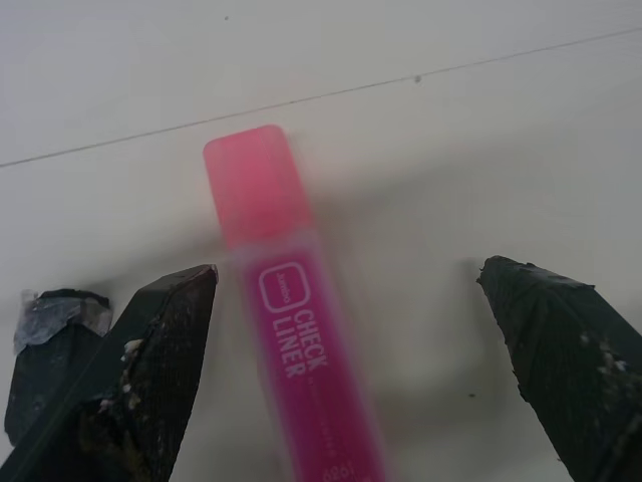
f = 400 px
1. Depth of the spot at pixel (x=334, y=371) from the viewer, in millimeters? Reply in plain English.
In this image, the depth of the spot at pixel (x=334, y=371) is roughly 91 millimeters.
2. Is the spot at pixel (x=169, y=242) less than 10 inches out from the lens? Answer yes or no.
yes
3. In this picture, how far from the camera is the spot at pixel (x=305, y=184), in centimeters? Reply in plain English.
The spot at pixel (x=305, y=184) sits 12.2 centimeters from the camera.
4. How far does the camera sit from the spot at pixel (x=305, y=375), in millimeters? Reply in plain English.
In camera coordinates, the spot at pixel (x=305, y=375) has a depth of 90 millimeters.
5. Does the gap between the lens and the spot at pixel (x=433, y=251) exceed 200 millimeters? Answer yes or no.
no
